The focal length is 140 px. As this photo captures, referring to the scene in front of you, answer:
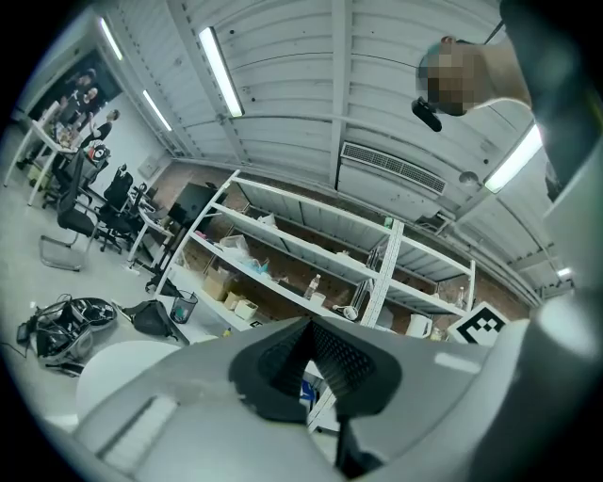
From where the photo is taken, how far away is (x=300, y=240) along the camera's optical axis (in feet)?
3.813

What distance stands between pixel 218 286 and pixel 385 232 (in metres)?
1.542

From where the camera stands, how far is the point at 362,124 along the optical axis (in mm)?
1104

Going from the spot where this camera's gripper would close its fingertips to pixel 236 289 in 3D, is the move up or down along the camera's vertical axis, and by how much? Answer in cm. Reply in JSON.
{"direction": "down", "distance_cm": 38.8}

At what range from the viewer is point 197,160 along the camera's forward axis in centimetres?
267.3

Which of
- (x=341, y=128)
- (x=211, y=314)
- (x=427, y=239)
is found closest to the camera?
(x=341, y=128)

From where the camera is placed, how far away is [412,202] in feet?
4.775

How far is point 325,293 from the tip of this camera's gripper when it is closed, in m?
1.568

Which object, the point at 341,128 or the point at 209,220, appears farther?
the point at 209,220

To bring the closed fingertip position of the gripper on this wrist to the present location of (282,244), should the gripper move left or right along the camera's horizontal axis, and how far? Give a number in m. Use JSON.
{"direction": "left", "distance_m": 0.256}

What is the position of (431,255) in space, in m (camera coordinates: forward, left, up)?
(1.055, -1.159, -0.108)

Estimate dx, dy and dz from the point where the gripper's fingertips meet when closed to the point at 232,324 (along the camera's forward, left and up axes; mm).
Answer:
(841, 574, -576)

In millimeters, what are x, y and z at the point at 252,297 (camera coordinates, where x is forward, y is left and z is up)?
(1596, 625, -642)

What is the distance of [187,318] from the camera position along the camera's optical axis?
1.028m

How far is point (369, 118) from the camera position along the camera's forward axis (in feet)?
3.723

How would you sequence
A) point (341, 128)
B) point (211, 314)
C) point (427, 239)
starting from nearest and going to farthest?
point (341, 128) → point (211, 314) → point (427, 239)

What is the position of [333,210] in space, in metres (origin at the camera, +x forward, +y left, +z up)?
(1.237, -0.251, 0.299)

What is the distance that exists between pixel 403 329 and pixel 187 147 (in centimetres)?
546.6

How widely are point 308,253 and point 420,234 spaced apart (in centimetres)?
170.4

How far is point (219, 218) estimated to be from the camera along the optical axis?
2.047 metres

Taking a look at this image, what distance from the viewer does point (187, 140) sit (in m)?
2.440

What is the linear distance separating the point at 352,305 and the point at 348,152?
166.3cm

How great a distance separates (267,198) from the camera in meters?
1.642

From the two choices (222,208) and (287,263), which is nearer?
(222,208)

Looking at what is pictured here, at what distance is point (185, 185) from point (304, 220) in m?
2.959

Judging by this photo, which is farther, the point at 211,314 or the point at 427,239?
the point at 427,239

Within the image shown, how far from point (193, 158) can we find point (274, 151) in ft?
8.132
